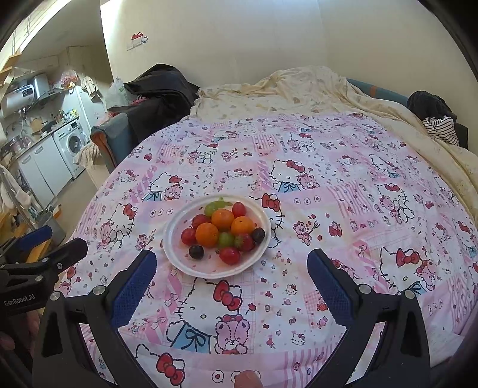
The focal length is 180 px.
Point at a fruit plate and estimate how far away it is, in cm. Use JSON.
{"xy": [209, 267], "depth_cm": 29.2}
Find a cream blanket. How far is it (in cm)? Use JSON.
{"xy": [304, 90], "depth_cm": 112.4}
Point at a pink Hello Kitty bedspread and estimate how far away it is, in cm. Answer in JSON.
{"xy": [337, 185], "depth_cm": 36.9}
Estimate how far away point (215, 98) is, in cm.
127.5
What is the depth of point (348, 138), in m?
0.55
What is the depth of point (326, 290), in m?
0.08
